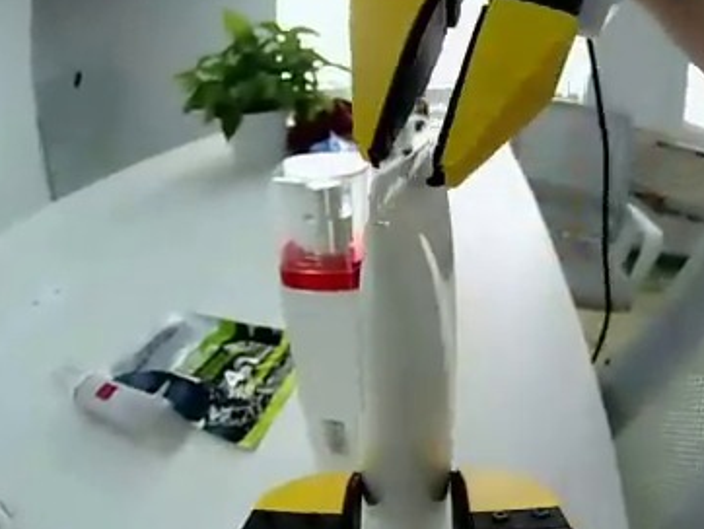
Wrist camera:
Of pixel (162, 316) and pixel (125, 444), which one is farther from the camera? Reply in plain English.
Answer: Of the two, pixel (125, 444) and pixel (162, 316), the farther is pixel (162, 316).
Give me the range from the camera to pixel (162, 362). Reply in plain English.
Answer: The depth of pixel (162, 362) is 30.3 cm.
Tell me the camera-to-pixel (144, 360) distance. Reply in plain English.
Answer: In this image, the depth of pixel (144, 360) is roughly 30.7 cm.
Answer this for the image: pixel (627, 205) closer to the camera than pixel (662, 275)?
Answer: Yes
